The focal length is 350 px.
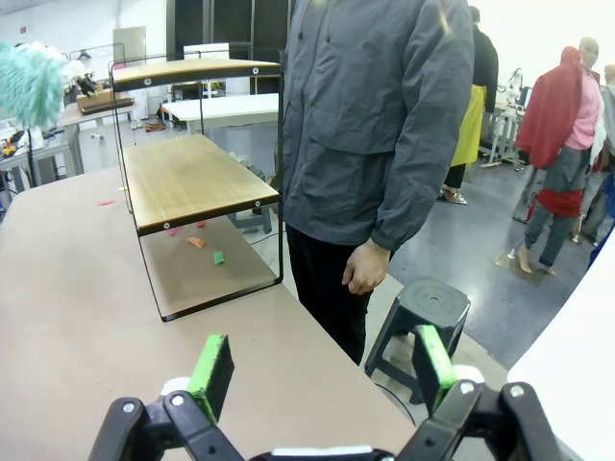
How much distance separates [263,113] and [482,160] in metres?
3.60

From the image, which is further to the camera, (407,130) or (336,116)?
(336,116)

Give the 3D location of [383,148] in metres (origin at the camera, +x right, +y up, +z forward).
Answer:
(0.137, 0.167, 0.595)

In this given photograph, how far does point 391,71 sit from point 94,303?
63.2 cm

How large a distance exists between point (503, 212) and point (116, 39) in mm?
6111

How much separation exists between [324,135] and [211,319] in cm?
37.6

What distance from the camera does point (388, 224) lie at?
1.904 feet

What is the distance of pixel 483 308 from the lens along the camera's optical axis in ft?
5.87

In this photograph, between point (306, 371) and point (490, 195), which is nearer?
point (306, 371)

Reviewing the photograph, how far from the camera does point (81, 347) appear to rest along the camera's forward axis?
418mm

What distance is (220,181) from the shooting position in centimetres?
52.4

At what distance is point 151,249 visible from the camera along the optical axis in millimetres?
641

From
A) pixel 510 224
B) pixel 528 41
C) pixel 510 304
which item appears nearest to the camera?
pixel 510 304

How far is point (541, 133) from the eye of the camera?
65.97 inches

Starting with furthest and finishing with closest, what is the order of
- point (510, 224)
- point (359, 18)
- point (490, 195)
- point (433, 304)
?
point (490, 195) → point (510, 224) → point (433, 304) → point (359, 18)

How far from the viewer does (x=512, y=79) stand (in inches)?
166.99

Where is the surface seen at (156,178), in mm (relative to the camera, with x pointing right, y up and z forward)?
(-251, 106, 534)

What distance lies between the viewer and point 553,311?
1.74 m

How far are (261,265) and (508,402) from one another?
555 mm

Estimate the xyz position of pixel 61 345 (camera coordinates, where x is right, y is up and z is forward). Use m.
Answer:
(-0.371, -0.156, 0.412)

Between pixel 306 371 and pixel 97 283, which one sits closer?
pixel 306 371

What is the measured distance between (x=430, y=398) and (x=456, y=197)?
10.585 feet

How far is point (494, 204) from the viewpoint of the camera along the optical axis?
3044 mm
